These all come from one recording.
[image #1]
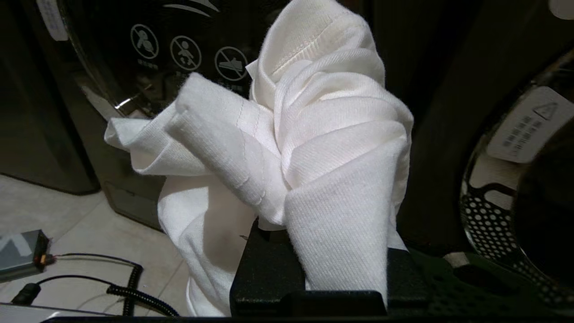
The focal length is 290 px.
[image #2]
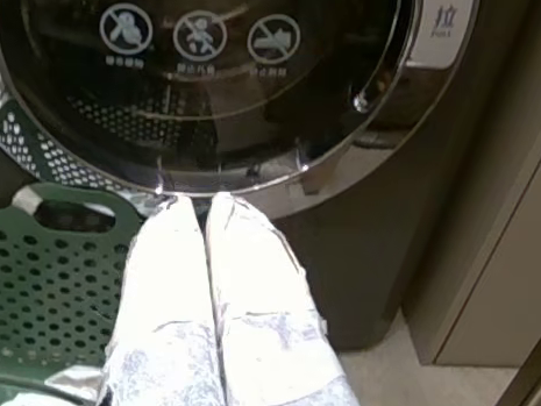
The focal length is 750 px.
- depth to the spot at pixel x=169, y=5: 73.7cm
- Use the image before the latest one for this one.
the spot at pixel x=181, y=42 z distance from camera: 43.9cm
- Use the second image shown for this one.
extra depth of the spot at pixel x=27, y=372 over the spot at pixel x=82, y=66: 26.7cm
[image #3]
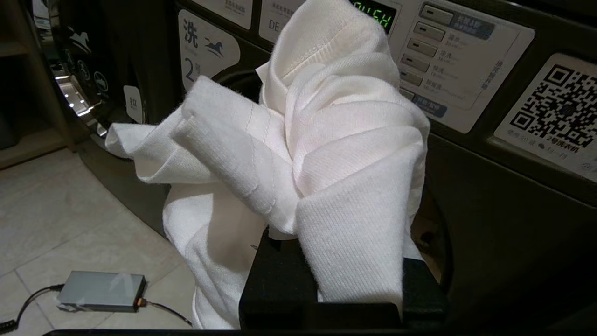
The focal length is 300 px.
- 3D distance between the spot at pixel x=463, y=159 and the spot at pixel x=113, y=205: 124.1cm
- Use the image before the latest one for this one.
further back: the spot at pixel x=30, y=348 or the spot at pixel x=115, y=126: the spot at pixel x=30, y=348
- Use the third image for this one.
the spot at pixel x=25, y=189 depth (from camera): 114.6cm
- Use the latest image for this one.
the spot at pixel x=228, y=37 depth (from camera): 43.0cm
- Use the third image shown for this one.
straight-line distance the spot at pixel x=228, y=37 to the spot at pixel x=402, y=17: 25.0cm
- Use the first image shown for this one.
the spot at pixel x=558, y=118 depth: 32.0cm
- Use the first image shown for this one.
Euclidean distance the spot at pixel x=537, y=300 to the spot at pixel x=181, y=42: 69.4cm
